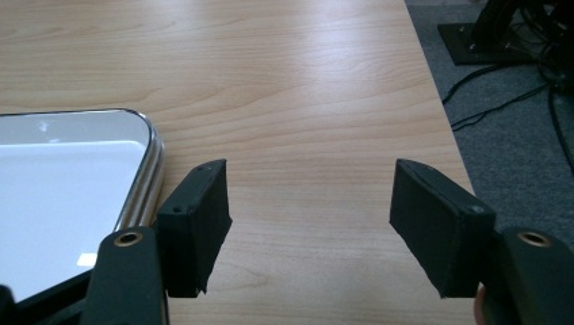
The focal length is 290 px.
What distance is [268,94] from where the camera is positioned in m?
0.20

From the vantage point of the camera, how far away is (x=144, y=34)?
26.7cm

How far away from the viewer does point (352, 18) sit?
9.97 inches

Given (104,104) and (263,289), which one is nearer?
(263,289)

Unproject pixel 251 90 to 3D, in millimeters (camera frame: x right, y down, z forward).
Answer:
(-25, -52, 209)

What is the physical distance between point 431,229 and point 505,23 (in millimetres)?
1535

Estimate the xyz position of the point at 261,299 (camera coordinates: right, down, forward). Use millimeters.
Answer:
(-10, 59, 127)

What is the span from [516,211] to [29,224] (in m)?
1.05

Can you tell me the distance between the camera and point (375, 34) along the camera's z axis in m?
0.24

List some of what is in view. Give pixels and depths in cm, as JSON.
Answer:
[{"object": "tray", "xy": [152, 156], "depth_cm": 14.5}]

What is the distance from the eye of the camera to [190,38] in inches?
10.09

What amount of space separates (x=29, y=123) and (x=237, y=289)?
15.5 centimetres

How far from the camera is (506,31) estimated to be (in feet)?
4.17

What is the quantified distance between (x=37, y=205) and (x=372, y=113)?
0.661ft

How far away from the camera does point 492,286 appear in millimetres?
65

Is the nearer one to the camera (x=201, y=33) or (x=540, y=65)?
(x=201, y=33)

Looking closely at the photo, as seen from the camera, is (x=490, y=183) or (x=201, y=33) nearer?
(x=201, y=33)

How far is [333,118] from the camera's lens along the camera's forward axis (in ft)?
0.61
